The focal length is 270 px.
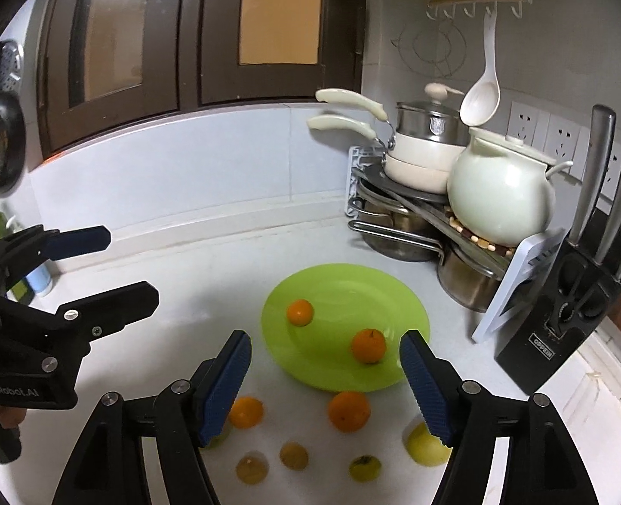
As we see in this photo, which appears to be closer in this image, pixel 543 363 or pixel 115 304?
pixel 115 304

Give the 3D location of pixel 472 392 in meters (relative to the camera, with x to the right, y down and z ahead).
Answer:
(0.052, 0.045, 0.065)

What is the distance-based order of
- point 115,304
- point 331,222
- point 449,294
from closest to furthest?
point 115,304, point 449,294, point 331,222

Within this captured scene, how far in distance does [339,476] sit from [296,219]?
486mm

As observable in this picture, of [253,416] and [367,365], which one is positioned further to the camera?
[367,365]

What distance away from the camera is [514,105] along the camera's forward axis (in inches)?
12.59

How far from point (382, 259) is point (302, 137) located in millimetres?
285

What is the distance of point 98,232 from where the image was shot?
0.15m

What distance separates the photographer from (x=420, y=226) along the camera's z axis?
0.42 meters

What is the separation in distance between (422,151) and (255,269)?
0.34m

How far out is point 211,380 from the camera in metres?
0.08

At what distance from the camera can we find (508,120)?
0.34 metres

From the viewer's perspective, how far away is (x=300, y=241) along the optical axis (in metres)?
0.52

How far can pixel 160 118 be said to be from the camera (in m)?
0.42

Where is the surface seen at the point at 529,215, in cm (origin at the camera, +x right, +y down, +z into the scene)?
(24.5, -4.4, 22.2)

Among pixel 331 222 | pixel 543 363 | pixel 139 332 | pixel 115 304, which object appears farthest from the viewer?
pixel 331 222

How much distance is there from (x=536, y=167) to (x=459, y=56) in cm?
30.4

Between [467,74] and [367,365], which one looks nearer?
[367,365]

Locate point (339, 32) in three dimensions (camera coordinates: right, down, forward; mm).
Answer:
(55, -489, 437)

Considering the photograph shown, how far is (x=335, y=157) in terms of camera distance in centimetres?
54.1

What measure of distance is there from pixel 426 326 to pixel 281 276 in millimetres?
238

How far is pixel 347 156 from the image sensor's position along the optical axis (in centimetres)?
54.8

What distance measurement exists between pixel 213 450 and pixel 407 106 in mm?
545
